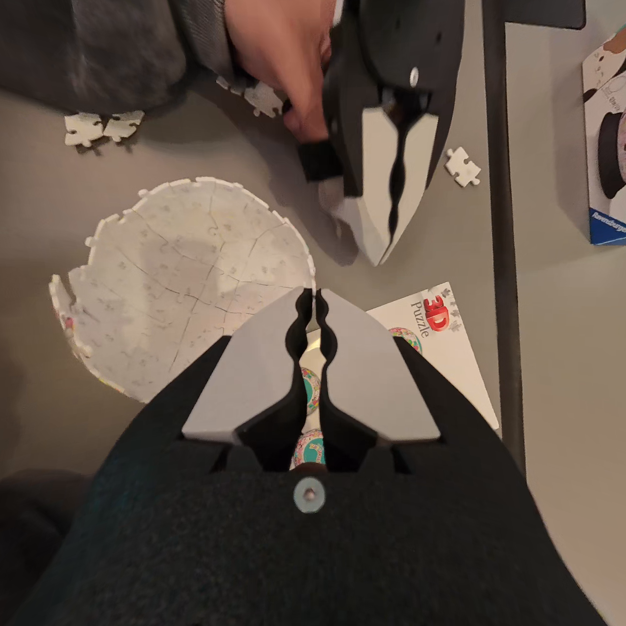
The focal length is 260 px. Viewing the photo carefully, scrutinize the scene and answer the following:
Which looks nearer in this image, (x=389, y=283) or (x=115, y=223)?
(x=115, y=223)

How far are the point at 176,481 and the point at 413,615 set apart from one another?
46 millimetres

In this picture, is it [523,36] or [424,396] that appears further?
[523,36]

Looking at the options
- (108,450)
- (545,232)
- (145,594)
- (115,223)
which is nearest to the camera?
(145,594)

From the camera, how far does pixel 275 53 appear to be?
0.150 meters

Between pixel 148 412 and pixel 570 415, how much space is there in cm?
36.5

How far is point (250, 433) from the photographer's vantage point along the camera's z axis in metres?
0.064

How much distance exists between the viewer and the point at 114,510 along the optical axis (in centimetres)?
5.0

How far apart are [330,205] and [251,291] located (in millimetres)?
86

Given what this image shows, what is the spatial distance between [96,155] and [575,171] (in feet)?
1.483

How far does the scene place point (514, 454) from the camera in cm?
25.4

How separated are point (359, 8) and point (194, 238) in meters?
0.143

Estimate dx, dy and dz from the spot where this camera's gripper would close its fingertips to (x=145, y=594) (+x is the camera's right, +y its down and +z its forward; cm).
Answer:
(-2.4, 5.1, -10.5)

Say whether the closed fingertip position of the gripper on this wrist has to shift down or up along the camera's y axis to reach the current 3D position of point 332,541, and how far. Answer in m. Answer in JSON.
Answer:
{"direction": "down", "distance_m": 0.048}

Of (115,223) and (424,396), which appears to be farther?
(115,223)

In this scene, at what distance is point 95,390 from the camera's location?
21.1 cm

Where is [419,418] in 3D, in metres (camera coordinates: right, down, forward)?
(0.027, 0.027, 0.067)

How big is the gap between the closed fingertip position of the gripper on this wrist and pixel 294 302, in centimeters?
3.3

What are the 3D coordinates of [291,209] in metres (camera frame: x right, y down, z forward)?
(-0.019, -0.093, 0.235)

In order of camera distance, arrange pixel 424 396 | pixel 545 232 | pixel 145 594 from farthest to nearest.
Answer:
pixel 545 232, pixel 424 396, pixel 145 594

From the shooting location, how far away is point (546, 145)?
0.877 feet

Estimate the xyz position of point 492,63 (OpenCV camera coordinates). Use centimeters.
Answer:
(17.9, -24.9, 26.2)

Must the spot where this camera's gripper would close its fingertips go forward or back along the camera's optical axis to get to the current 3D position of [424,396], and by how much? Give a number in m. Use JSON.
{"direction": "back", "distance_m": 0.070}

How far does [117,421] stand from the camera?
0.212 m

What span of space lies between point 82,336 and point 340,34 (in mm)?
184

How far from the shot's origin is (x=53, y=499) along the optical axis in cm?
20.5

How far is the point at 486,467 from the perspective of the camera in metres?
0.058
